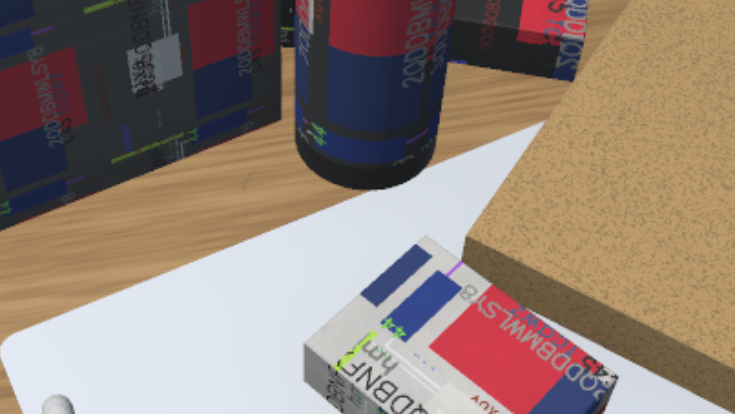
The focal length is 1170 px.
Prompt: what's the real distance pixel (x=646, y=174) to pixel (x=41, y=154)
Response: 25.0 centimeters

Prompt: camera to pixel (x=265, y=285) distance pls
Response: 48.1 centimeters

Prompt: Guess how far pixel (x=41, y=154) is from the lens.
Response: 47.3 centimeters

